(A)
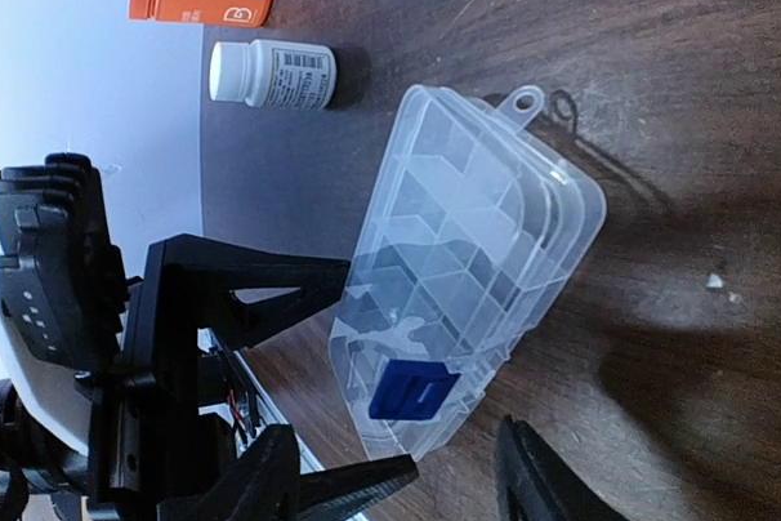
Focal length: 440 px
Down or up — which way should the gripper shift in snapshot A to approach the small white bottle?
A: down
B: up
B

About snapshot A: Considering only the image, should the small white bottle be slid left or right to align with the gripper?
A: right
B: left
A

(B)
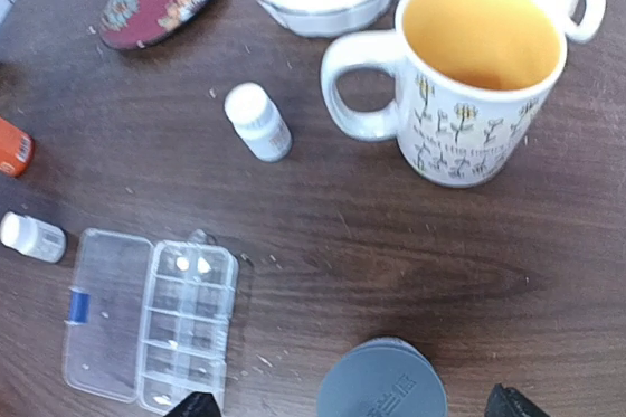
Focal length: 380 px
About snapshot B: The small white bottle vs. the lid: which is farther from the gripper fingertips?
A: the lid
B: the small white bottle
B

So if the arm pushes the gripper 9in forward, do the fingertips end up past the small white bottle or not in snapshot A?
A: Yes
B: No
A

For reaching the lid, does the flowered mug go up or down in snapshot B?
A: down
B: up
A

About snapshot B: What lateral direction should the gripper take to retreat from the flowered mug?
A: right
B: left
B

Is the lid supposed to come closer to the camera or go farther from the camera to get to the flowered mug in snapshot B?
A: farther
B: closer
A

